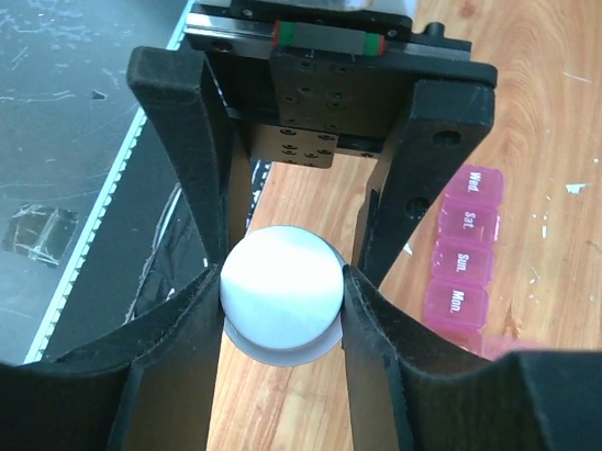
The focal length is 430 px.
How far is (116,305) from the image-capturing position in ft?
1.069

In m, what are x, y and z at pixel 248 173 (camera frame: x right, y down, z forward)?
(-0.023, -0.023, 0.193)

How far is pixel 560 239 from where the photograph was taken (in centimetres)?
30.6

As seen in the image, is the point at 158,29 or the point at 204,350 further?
the point at 158,29

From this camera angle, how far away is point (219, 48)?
0.403ft

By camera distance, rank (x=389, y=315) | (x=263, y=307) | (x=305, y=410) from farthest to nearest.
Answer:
(x=305, y=410)
(x=263, y=307)
(x=389, y=315)

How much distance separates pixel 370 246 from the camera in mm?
154

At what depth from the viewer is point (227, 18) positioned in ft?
0.387

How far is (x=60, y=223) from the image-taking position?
0.347 meters

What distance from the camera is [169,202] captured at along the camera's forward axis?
0.341 meters

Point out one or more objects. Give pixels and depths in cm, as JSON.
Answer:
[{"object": "containers", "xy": [467, 251], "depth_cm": 28.8}]

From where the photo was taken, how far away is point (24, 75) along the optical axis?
38.7 cm

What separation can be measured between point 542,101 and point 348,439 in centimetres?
29.3

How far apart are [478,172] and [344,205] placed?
9.9cm

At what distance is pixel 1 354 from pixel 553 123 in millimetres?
462

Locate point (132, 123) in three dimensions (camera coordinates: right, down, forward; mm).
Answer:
(-144, -87, 363)

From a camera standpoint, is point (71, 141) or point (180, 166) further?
point (71, 141)

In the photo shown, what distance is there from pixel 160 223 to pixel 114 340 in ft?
0.866
